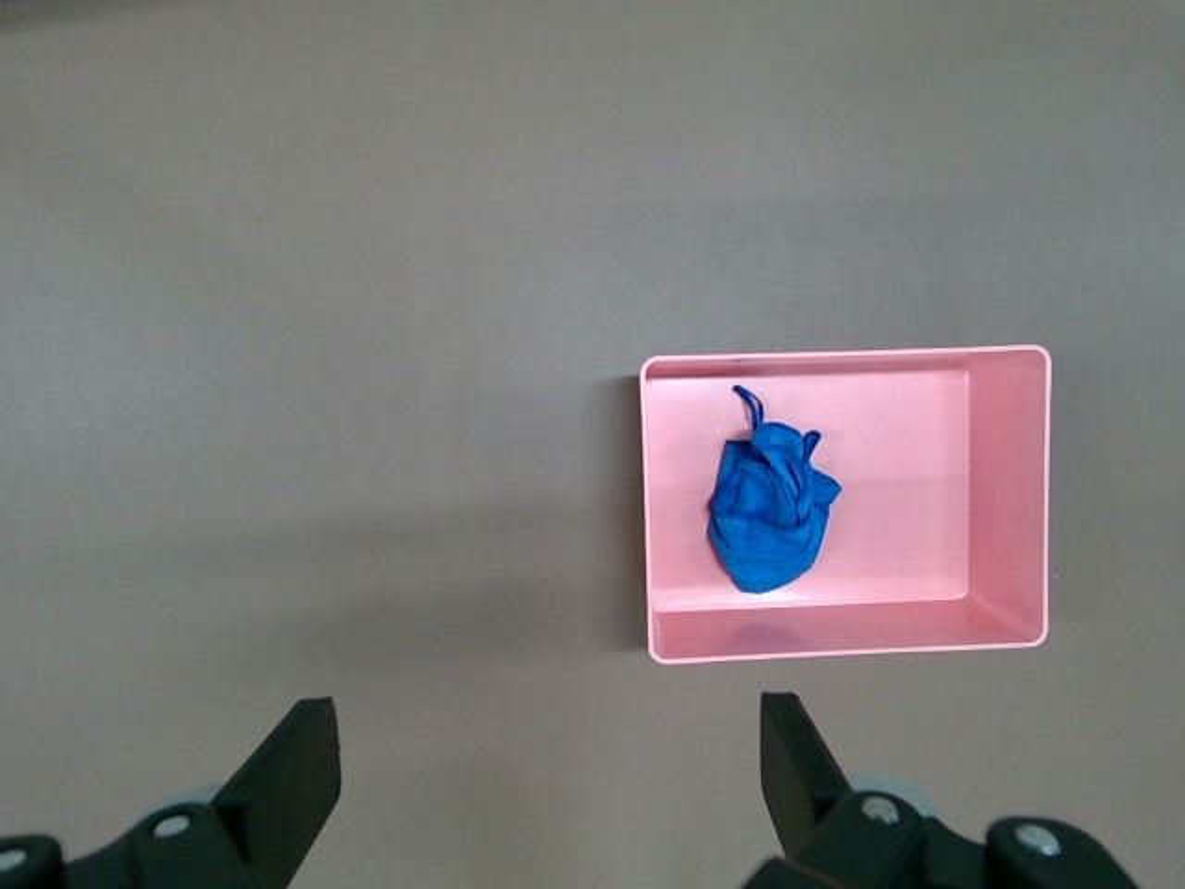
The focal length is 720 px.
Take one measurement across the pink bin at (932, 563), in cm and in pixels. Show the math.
Actual span: about 32.6 cm
Opposite edges: (644, 510), (1046, 499)
Span in the image = sqrt((1046 - 644)^2 + (510 - 499)^2) = 402 px
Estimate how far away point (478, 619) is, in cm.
65.8
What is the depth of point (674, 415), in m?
0.646
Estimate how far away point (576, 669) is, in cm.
66.3
